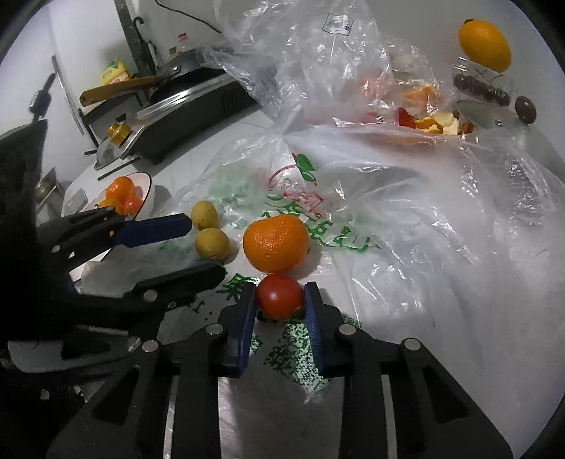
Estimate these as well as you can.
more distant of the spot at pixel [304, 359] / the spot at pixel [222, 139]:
the spot at pixel [222, 139]
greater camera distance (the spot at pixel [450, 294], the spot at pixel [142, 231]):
the spot at pixel [142, 231]
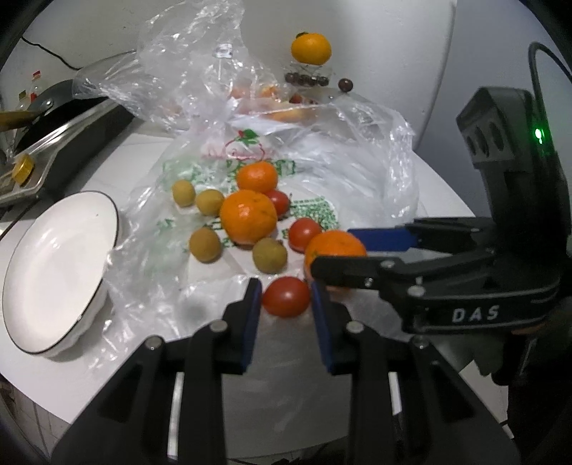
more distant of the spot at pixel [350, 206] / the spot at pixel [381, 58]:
the spot at pixel [381, 58]
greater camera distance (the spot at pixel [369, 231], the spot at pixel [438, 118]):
the spot at pixel [438, 118]
